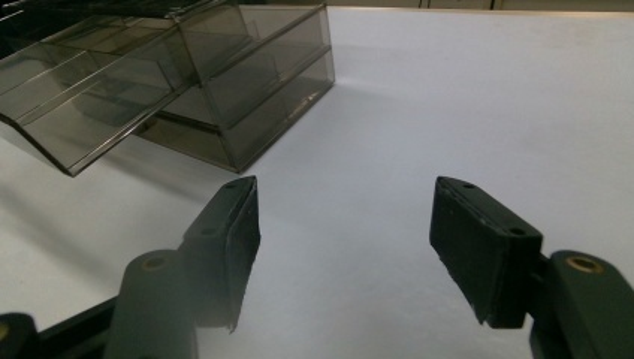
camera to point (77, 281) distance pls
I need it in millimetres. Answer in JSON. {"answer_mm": 181}
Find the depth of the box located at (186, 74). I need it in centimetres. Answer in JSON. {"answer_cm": 18.0}
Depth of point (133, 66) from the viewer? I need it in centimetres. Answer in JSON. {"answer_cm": 15.9}
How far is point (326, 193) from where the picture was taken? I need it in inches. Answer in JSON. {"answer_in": 8.0}
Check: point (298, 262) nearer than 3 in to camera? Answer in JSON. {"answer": false}
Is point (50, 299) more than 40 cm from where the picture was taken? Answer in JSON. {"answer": false}
